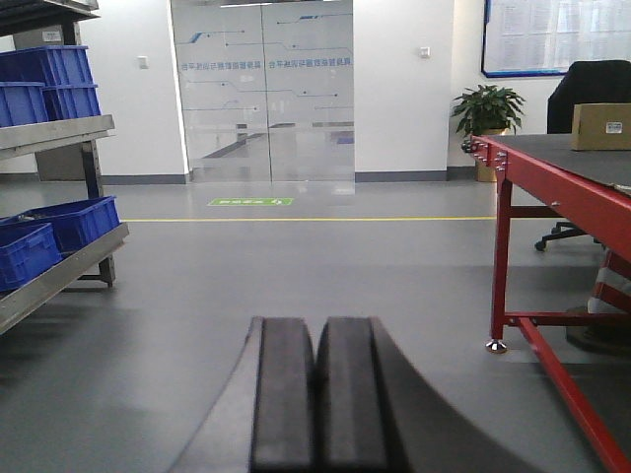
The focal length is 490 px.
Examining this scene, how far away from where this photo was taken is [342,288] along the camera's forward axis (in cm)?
243.2

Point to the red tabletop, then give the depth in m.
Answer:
(572, 159), 1.477 m

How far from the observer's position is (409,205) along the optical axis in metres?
3.994

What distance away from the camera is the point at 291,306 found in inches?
88.37

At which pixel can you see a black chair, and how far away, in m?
(593, 81), 2.876 m

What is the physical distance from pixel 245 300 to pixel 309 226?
4.132 ft

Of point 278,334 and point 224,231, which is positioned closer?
point 278,334

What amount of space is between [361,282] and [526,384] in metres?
1.015

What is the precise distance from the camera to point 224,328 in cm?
205.9

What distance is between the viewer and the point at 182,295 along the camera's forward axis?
2.413 metres

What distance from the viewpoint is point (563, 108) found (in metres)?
2.919

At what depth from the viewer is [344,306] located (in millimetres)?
2228

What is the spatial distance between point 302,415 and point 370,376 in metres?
0.016

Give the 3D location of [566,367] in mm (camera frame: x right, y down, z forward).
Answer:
(876, 515, 1703)

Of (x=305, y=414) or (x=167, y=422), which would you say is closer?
(x=305, y=414)

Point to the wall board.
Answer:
(551,35)

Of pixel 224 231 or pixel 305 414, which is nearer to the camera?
pixel 305 414

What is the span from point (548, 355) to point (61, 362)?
68.56 inches

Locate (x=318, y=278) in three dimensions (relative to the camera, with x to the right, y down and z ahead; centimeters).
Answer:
(1.4, 30.9, 256.6)

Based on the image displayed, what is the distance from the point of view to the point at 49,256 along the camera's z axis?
1897 mm
